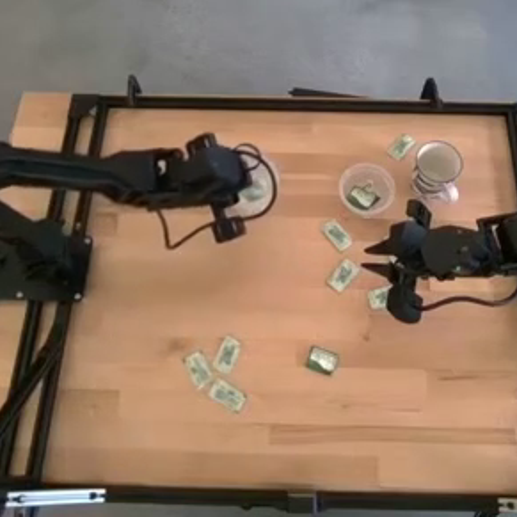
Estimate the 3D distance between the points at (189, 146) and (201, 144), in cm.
2.6
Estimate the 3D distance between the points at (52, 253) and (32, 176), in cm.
23.4
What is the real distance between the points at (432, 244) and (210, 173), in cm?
31.9
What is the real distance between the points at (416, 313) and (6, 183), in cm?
58.5
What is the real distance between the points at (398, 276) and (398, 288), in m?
0.034
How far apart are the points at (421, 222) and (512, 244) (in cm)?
15.7
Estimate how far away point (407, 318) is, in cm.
83.4
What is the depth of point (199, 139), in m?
0.940
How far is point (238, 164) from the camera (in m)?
0.888
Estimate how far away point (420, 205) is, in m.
0.879
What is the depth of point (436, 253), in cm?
73.9
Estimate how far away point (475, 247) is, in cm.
72.8
